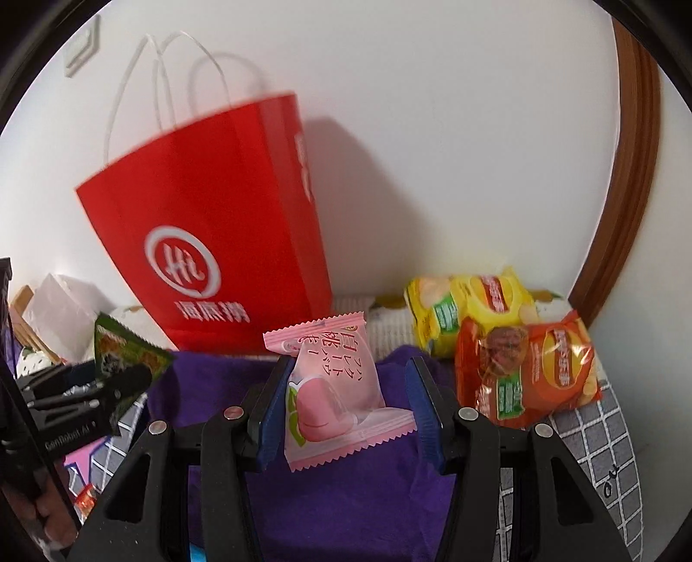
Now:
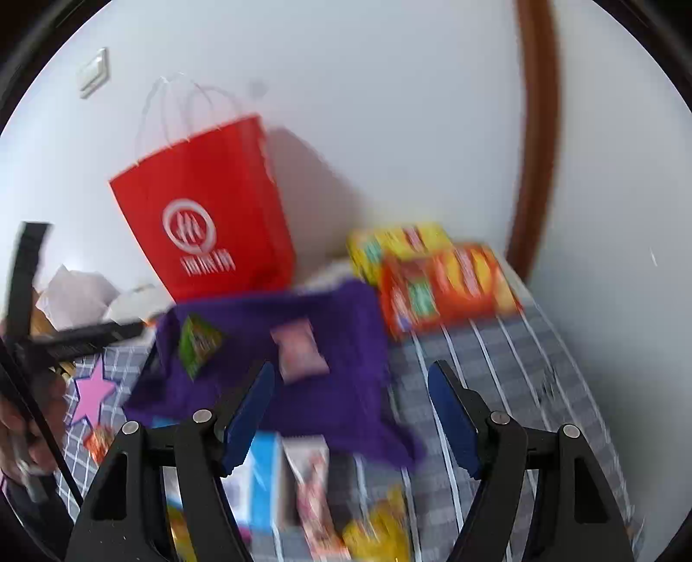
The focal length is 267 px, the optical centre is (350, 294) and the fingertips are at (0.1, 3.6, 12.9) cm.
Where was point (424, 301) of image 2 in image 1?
[512, 397]
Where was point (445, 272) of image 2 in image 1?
[540, 360]
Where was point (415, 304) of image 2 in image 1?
[502, 401]
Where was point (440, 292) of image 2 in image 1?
[530, 383]
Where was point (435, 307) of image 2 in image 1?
[521, 402]
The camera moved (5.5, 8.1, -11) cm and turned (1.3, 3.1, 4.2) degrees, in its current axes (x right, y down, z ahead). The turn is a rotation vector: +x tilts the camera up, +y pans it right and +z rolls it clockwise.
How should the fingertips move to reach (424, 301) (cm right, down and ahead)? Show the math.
Match in image 1: (512, 397)
Lens distortion: too large to triangulate
Depth by eye ≈ 31.9 cm
Right of the camera ≈ 9.0 cm
Down from the camera ≈ 0.9 cm
Offset = (right, down, depth) − fingertips = (9.0, 0.9, 31.9) − (0.1, 3.6, 12.9) = (8.9, -2.7, 19.0) cm
Between the fingers? no
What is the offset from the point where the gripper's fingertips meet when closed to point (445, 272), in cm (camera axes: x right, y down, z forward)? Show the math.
Match in image 1: (540, 360)
Lens distortion: too large to triangulate
Depth by eye ≈ 32.5 cm
Right of the camera ≈ 12.0 cm
Down from the camera ≈ -2.8 cm
Offset = (right, down, depth) − fingertips = (12.0, -2.8, 32.5) − (0.1, 3.6, 12.9) = (11.9, -6.4, 19.6) cm
Between the fingers? no
